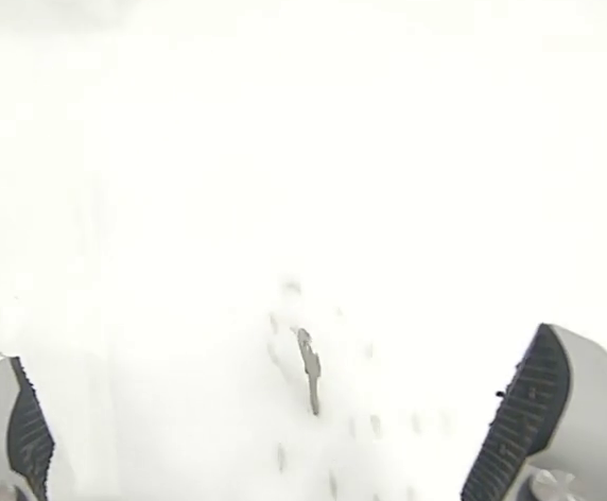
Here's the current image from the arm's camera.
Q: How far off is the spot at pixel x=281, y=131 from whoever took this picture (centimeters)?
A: I'd say 25.5 cm.
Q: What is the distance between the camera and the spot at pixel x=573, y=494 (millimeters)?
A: Close to 75 mm.
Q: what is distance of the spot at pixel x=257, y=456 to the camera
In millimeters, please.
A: Close to 182 mm.
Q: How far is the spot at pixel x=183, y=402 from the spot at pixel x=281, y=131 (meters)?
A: Best guess: 0.138 m.
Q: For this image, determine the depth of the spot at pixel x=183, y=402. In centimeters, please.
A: I'd say 18.5 cm.
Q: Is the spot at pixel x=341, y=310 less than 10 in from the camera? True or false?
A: true
